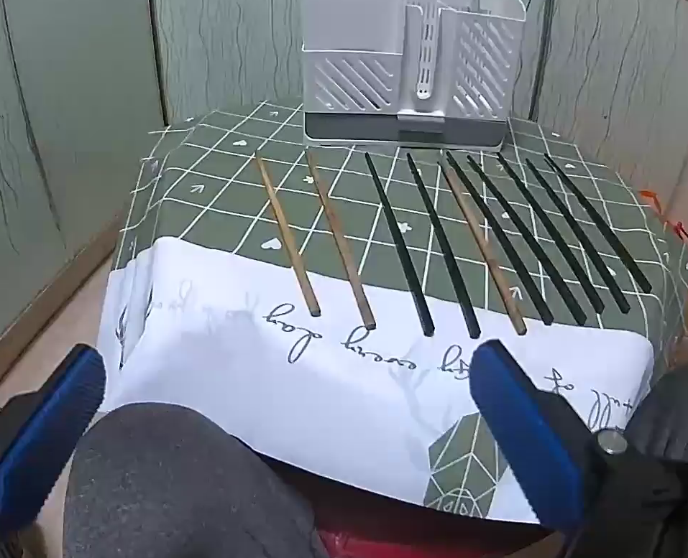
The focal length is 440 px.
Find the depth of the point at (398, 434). It's roughly 9.4 inches from the lens.
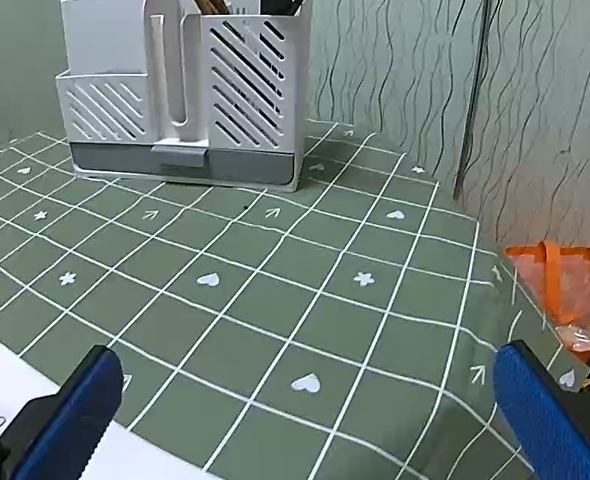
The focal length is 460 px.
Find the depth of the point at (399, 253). It's roughly 13.6 inches from the lens.
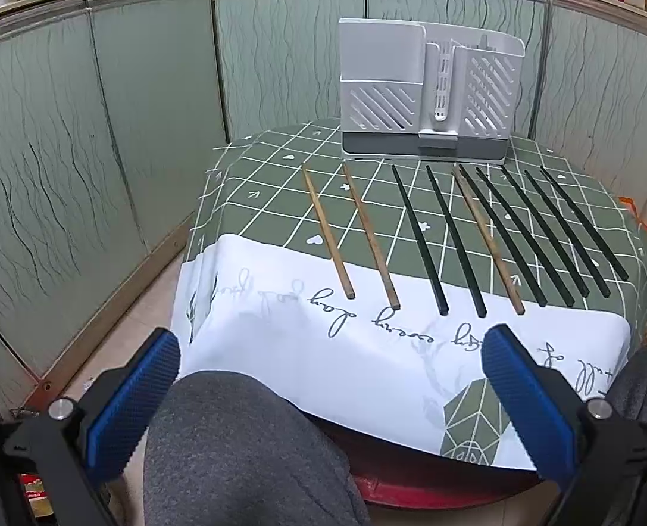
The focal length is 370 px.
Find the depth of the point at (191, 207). It's roughly 40.7 inches from the lens.
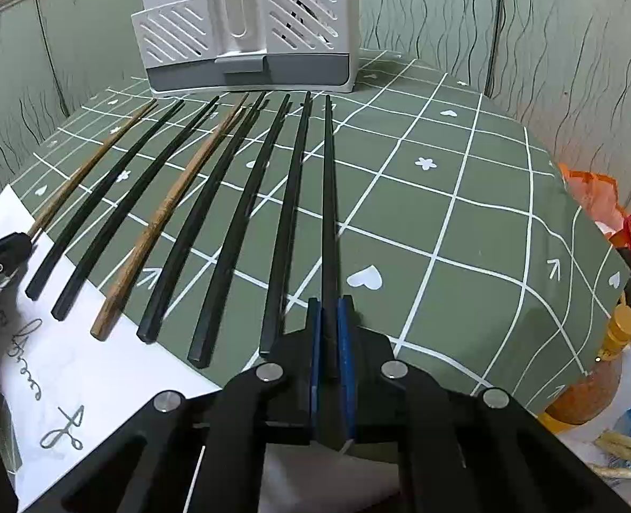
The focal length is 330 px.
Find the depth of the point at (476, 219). It's roughly 6.4 inches from the lens.
